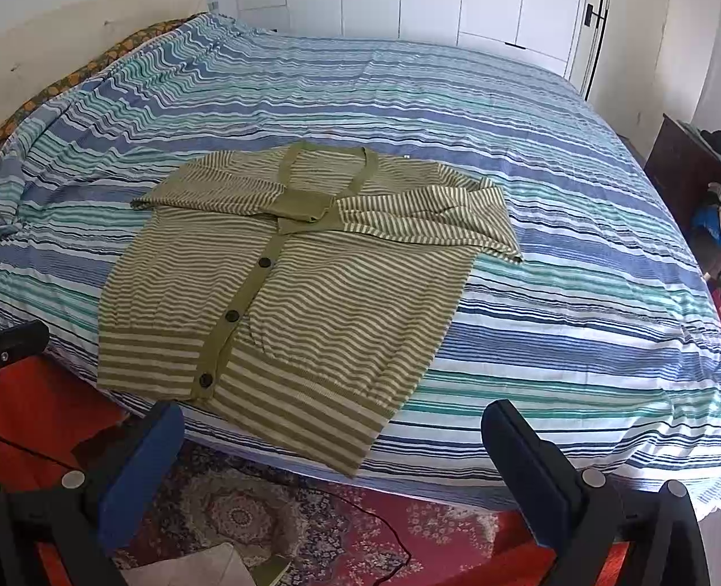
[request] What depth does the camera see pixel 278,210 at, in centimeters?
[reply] 49.7 cm.
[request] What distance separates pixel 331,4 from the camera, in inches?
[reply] 70.0 in.
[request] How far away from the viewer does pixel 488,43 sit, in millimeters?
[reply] 1774 mm.
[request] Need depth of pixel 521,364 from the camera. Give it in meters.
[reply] 0.347 m.
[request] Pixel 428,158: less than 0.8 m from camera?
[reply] Yes.
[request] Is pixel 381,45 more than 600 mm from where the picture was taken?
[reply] Yes.
